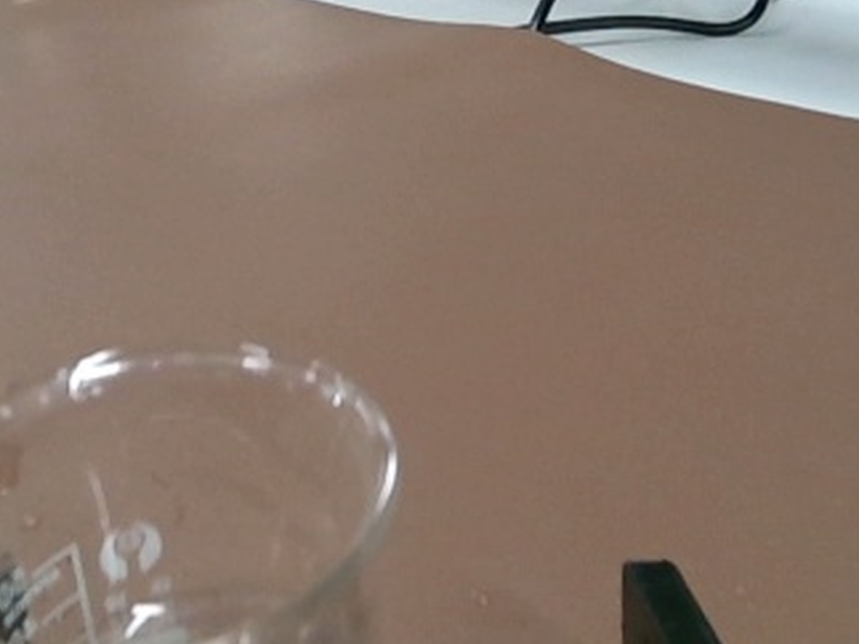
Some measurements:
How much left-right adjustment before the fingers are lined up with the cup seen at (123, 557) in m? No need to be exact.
0.04 meters to the left
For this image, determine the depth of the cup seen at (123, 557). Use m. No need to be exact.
0.18 meters
